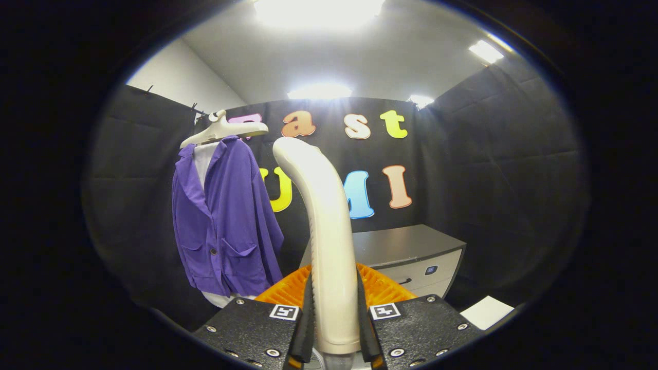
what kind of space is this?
It's an indoor area with dark-covered walls and bright ceiling lights.

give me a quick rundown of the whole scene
A gripper is holding up a smooth cream-white object in front of the camera. On the left a purple jacket hangs on a white hanger, and a grey cabinet stands toward the back. Colourful cut-out letters are stuck on the dark wall behind.

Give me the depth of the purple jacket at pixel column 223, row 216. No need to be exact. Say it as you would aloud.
forty centimetres

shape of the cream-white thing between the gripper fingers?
long, curved at the top, rounded tip

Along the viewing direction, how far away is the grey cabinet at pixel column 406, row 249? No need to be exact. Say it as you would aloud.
forty-four centimetres

